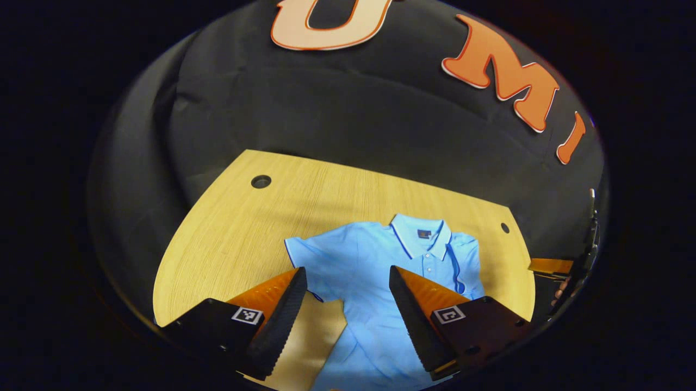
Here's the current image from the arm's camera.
the table at pixel column 239, row 228 distance to camera (millimetres) = 311
camera range to the spot at column 484, row 182 (millimetres) = 453
the spot at column 383, row 149 vs the shirt at pixel column 375, row 282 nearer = shirt at pixel column 375, row 282
lens-to-spot at column 445, row 175 distance (millimetres) = 473
the spot at column 287, row 267 depth (millimetres) = 276
the spot at column 223, row 238 z distance from camera (millimetres) = 283
the spot at column 383, row 149 to the spot at column 484, row 182 straight line (millimetres) = 379
the spot at column 424, row 107 vs the spot at column 446, row 151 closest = spot at column 424, row 107
